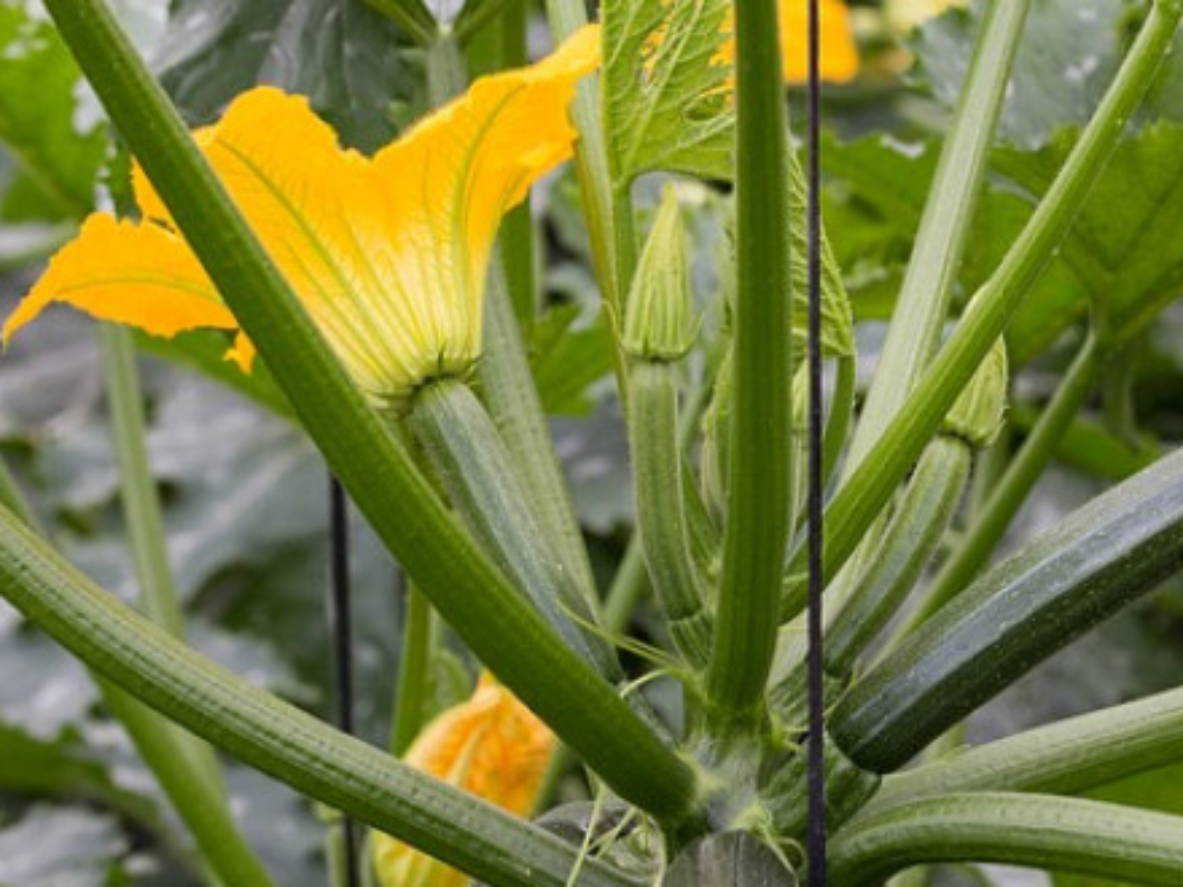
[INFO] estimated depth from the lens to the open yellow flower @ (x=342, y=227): 111.1cm.
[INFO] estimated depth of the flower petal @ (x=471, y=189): 111.4cm.
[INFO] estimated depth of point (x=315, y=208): 110.9cm.
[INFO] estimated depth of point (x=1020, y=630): 109.3cm.
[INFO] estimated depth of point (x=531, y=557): 110.0cm.
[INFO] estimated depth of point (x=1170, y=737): 106.3cm.
